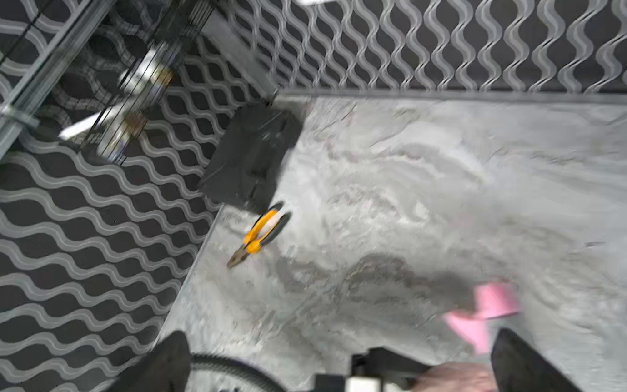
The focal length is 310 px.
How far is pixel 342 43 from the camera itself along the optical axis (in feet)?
2.05

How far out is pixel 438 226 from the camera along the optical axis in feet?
1.61

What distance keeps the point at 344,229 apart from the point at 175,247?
426 mm

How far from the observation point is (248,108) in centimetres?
77.6

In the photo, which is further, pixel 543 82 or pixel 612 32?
pixel 543 82

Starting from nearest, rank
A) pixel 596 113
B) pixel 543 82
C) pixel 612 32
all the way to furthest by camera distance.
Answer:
pixel 612 32 < pixel 596 113 < pixel 543 82

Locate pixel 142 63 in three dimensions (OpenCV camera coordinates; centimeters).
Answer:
(-30.0, -22.2, 56.3)

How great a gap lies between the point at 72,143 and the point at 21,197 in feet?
0.50

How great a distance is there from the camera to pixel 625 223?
1.204 ft

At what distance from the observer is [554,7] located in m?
0.38

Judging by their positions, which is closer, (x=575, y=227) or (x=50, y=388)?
(x=575, y=227)

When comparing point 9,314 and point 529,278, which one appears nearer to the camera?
point 529,278

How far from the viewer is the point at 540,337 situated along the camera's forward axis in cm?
37.6

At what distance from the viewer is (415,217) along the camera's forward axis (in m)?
0.52

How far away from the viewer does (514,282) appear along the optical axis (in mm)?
410

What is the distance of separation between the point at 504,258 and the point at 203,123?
2.277 ft

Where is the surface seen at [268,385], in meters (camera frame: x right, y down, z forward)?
(-0.037, 0.151, 0.279)

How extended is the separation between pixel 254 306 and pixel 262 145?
1.038 ft

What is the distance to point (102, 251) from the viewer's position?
648 mm

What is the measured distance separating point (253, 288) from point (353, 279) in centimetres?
21.6

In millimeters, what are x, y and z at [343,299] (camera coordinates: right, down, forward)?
(55, 162, 531)

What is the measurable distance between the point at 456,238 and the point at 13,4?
0.75 meters

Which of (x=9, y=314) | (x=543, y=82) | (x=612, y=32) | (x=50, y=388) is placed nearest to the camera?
(x=612, y=32)
